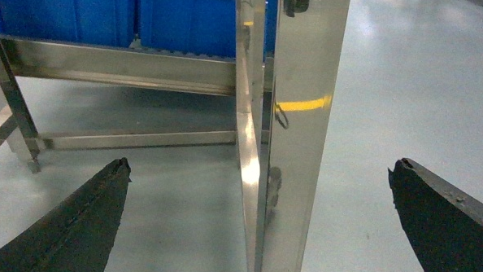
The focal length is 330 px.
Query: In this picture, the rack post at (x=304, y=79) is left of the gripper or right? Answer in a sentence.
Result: In this image, the rack post at (x=304, y=79) sits on the gripper's right.
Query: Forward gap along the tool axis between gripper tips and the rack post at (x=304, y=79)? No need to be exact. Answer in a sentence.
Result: Depth-wise, along the approach, the rack post at (x=304, y=79) lies in front of the fingers by 0.10 meters.
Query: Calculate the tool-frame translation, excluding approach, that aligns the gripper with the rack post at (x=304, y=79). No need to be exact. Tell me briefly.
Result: Shift 0.04 meters right and 0.02 meters down.
